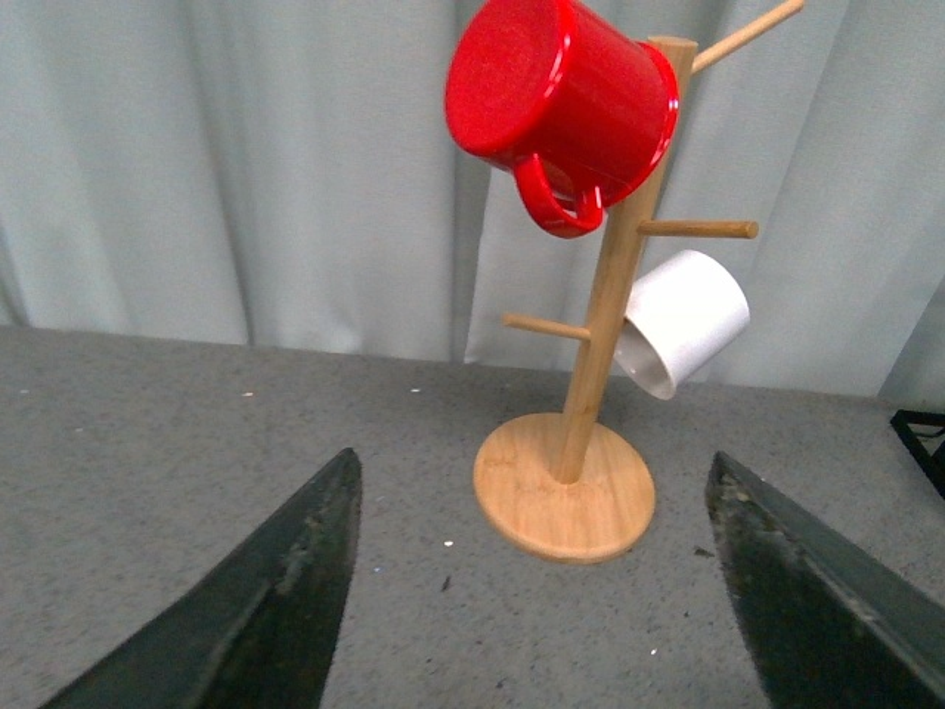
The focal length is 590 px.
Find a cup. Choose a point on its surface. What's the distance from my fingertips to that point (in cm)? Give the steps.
Where the fingertips would meet: at (531, 470), depth ~ 10.2 cm
Cup: at (687, 309), depth ~ 33.4 cm
Forward = object depth - fingertip depth = 33.4 - 10.2 = 23.2 cm
Right of the fingertips ~ 11.2 cm
Down from the fingertips ~ -4.9 cm
Straight-line distance = sqrt(forward**2 + right**2 + down**2) = sqrt(23.2**2 + 11.2**2 + (-4.9)**2) = 26.2 cm
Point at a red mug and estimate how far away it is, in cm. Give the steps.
Location: (563, 102)
Edge pixels: (492, 163), (621, 35)
Span in the image = sqrt((621 - 492)**2 + (163 - 35)**2) = 182 px
Actual span ~ 6.5 cm
Distance from the camera = focal length * actual span / span in the image = 590 * 6.5 / 182 = 21.1 cm
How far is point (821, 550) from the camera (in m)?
0.07
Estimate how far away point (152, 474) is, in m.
0.41
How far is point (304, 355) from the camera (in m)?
0.52
